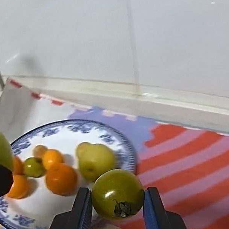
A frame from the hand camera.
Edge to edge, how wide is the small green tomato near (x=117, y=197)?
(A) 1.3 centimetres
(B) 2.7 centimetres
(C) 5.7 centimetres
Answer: B
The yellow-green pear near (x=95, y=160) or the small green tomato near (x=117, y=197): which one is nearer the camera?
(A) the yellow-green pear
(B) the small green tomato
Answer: B
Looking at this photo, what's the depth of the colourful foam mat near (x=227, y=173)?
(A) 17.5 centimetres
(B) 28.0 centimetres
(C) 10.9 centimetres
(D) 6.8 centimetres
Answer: B
